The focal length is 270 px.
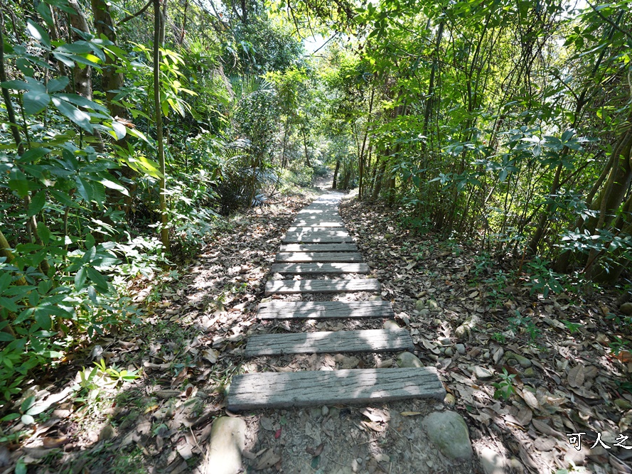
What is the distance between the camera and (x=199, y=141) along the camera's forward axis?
440cm

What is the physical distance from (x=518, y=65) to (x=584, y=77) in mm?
687

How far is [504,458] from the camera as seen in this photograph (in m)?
1.37

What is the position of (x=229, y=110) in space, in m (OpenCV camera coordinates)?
(-1.92, -2.84, 6.10)

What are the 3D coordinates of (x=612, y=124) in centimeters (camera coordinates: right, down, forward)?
(243, -92, 208)

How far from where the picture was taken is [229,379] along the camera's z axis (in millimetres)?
1866

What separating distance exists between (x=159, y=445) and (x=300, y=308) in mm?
1384

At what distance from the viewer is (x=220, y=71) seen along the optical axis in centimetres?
566

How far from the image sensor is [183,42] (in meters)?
4.86

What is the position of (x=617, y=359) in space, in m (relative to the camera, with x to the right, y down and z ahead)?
(2.24, 0.91, 1.88)

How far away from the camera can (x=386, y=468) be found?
1361 mm

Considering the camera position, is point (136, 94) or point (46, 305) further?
point (136, 94)

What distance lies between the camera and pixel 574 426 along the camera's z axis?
1498 mm

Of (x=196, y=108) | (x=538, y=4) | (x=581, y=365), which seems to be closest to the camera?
(x=581, y=365)

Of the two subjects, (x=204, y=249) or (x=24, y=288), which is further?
(x=204, y=249)

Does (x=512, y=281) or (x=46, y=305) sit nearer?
(x=46, y=305)

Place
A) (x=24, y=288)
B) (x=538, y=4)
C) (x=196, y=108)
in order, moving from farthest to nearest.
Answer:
(x=196, y=108)
(x=538, y=4)
(x=24, y=288)

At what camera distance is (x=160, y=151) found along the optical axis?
299 cm

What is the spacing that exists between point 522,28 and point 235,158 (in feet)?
17.0

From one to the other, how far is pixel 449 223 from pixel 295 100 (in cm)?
593

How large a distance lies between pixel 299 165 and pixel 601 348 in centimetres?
1742

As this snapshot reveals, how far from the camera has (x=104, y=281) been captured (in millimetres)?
1568

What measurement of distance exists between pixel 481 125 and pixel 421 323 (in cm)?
328
